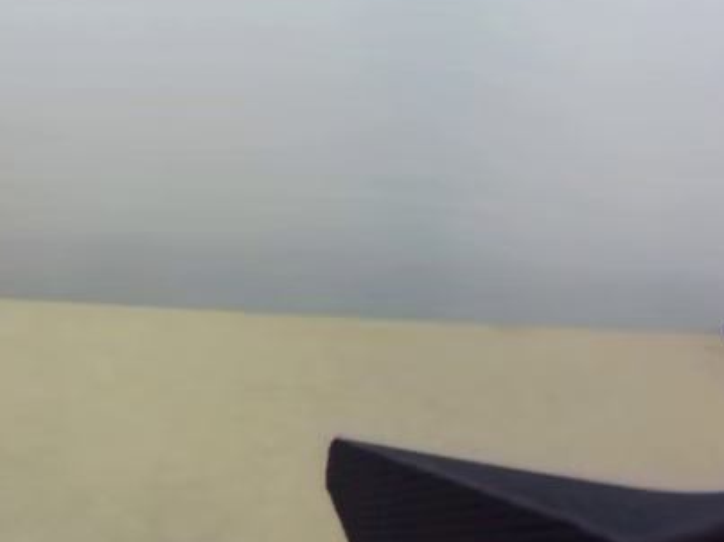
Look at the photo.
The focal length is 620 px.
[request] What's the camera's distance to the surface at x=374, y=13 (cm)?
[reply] 63.5 cm
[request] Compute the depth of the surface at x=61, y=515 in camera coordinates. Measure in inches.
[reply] 9.1 in
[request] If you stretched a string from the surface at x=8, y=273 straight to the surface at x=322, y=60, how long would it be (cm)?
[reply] 42.2 cm
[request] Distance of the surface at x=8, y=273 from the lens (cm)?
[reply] 60.8 cm
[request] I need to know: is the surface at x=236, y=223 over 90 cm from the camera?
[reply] no
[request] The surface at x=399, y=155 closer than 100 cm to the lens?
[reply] yes
